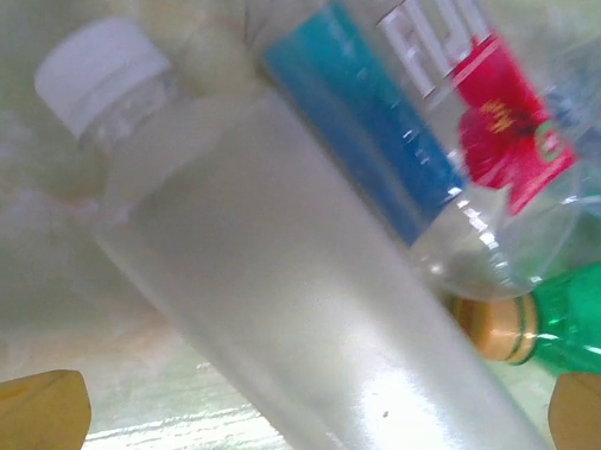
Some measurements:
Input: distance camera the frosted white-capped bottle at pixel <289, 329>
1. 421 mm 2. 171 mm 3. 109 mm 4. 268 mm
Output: 3. 109 mm
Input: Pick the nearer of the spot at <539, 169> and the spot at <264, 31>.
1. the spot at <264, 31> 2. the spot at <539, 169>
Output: 2. the spot at <539, 169>
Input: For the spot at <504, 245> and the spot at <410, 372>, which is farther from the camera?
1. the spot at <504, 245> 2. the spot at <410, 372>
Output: 1. the spot at <504, 245>
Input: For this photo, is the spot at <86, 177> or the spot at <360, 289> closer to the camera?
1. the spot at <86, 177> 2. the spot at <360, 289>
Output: 2. the spot at <360, 289>
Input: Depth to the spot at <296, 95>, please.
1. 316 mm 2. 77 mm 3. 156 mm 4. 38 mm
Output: 3. 156 mm
